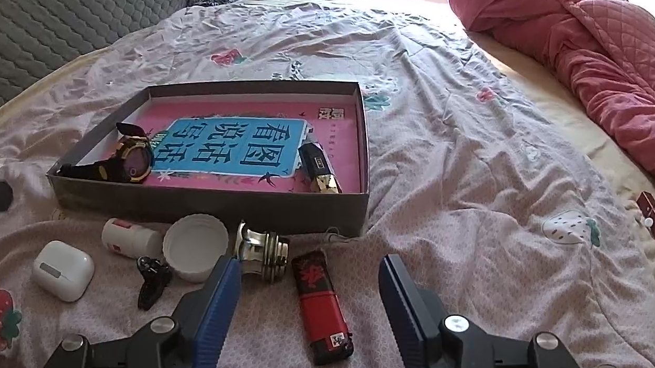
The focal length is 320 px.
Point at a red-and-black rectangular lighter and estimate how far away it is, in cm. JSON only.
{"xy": [330, 341], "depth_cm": 16.4}
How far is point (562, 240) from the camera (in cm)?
21.2
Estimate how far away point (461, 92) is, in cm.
47.9
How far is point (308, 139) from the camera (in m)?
0.34
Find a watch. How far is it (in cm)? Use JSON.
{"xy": [130, 164], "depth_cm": 26.1}
